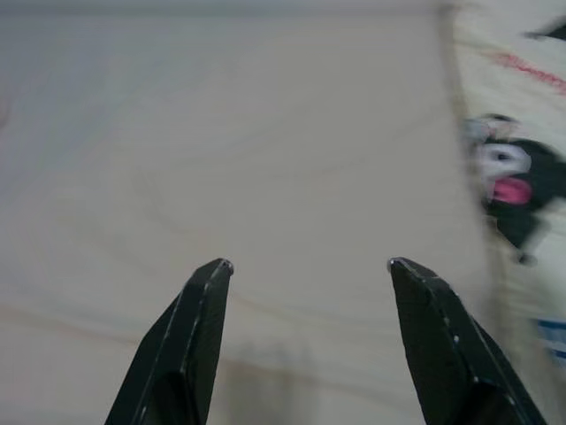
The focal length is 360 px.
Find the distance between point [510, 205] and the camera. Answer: 0.457 metres
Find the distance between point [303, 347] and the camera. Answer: 0.408 metres
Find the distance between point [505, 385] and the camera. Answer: 0.066 metres
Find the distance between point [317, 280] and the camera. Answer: 0.456 metres
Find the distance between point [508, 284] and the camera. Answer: 0.414 metres
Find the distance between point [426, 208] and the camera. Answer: 0.509 metres
